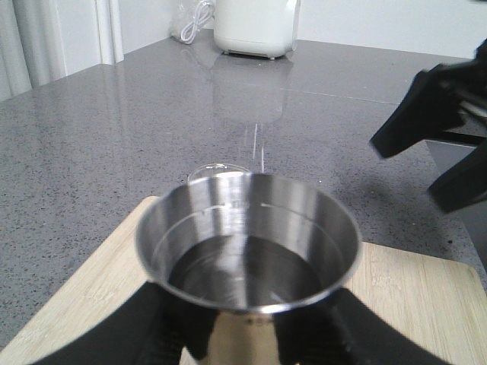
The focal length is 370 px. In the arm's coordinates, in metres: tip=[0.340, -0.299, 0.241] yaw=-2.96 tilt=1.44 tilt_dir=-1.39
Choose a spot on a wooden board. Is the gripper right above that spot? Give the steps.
Wooden board: at (431, 298)
Spot straight below the gripper: (242, 273)
Error right in the picture ≈ 0.136 m
Error up in the picture ≈ 0.101 m, ignoring height (the point only appears below the landing spot because of the viewpoint)
Picture right, in the arm's axes = (cos(yaw), sin(yaw)) = (cos(-2.96), sin(-2.96)) = (-0.984, -0.181)
Picture up, in the arm's axes = (-sin(yaw), cos(yaw)) = (0.181, -0.984)
Move = error right · picture right + error up · picture up = 0.136 · (-0.984, -0.181) + 0.101 · (0.181, -0.984) = (-0.116, -0.124) m
Goal = tip + move = (0.340, -0.299) + (-0.116, -0.124) = (0.224, -0.423) m
Length of the move = √((-0.116)² + (-0.124)²) = 0.170 m
Lined up (within 0.02 m)? 0.170 ≥ 0.02, so no
